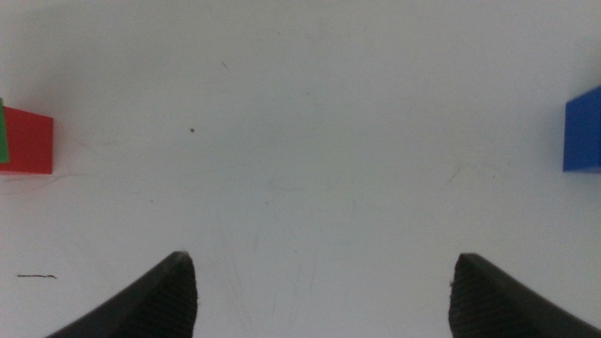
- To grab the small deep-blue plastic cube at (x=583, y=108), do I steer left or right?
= right
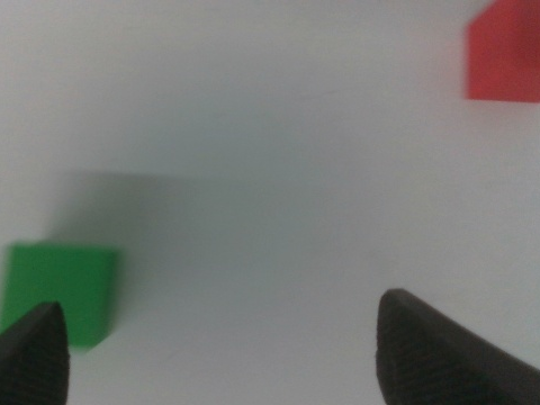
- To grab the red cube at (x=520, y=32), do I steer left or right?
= right
